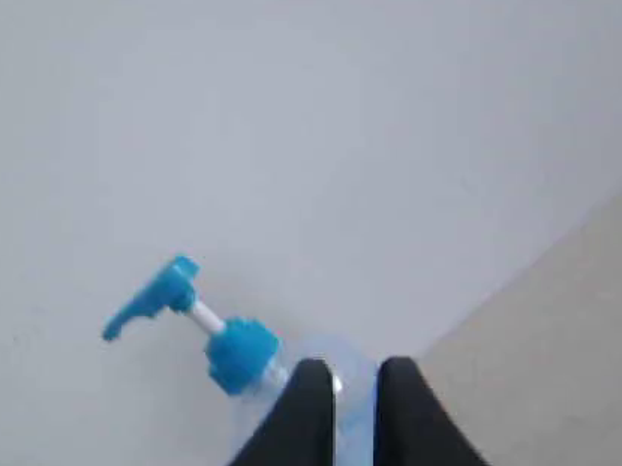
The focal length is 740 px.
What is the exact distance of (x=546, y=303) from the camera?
614mm

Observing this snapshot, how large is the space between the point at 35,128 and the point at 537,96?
16.93 inches

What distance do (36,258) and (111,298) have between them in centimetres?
7.6

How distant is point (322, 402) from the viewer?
10.1 cm

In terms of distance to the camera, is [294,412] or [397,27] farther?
[397,27]

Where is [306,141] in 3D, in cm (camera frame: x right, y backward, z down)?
(-0.4, -64.3, -8.0)

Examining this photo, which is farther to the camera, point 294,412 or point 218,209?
point 218,209

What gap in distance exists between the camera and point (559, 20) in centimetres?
58.9

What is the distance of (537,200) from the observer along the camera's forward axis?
0.653 metres

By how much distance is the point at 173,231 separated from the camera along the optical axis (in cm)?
68.7

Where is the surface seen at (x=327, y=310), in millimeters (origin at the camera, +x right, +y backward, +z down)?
(16, -710, 75)

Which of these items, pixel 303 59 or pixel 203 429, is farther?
pixel 203 429

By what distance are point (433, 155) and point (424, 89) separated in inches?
2.34

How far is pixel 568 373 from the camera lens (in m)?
0.517

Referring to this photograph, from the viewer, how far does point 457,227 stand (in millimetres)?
667

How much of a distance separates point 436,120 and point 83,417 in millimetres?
463

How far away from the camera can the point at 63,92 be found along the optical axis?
63.7 centimetres
